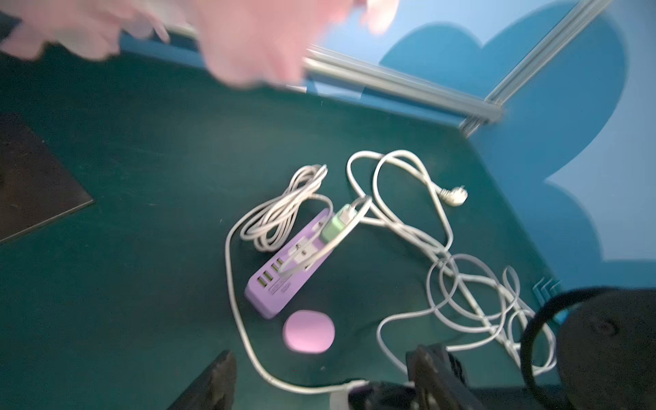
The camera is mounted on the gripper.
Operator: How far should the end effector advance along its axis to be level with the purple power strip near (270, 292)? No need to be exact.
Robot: About 13 centimeters.
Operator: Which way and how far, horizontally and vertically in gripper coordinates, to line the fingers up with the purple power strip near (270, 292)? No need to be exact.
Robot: 6 centimeters left / 9 centimeters down.
